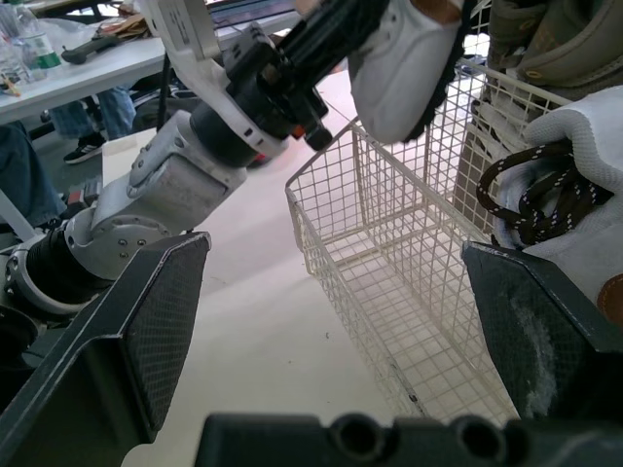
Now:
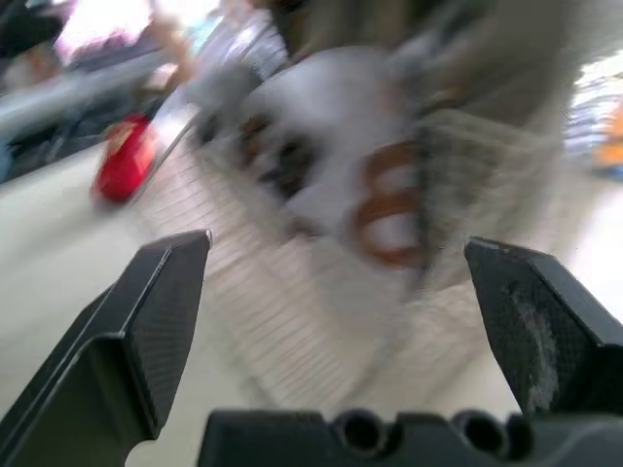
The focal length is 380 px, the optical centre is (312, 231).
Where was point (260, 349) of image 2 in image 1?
[391, 349]
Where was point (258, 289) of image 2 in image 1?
[390, 282]
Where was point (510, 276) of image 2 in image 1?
on the gripper
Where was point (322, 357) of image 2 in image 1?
[460, 376]
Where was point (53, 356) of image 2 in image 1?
on the gripper
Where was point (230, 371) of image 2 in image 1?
[358, 364]
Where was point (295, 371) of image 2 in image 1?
[429, 383]
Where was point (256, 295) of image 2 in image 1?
[388, 288]
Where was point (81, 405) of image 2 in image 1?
on the gripper
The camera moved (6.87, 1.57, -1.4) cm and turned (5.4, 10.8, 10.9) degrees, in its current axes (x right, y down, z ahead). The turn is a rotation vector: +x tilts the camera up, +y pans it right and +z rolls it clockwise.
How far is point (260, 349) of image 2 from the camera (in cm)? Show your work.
Match in image 1: (391, 349)
Lens distortion: small
Without the rotation = (391, 349) rotated by (-5.4, -10.8, -10.9) degrees = (344, 375)
Shift in x = 344 - 260 = 84 px
Pixels from centre = 344 - 312 = 32 px
Depth = (focal length × move right - pixels from centre × move ahead) / shift = (380 × 6.87 - 32 × (-1.4)) / 84 = (2610.6 - (-44.8)) / 84 = 2655.4 / 84 = 31.6 cm
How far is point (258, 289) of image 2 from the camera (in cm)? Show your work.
Match in image 1: (390, 282)
Lens distortion: small
Without the rotation = (390, 282) rotated by (-5.4, -10.8, -10.9) degrees = (330, 308)
Shift in x = 330 - 258 = 72 px
Pixels from centre = 330 - 312 = 18 px
Depth = (focal length × move right - pixels from centre × move ahead) / shift = (380 × 6.87 - 18 × (-1.4)) / 72 = (2610.6 - (-25.2)) / 72 = 2635.8 / 72 = 36.6 cm
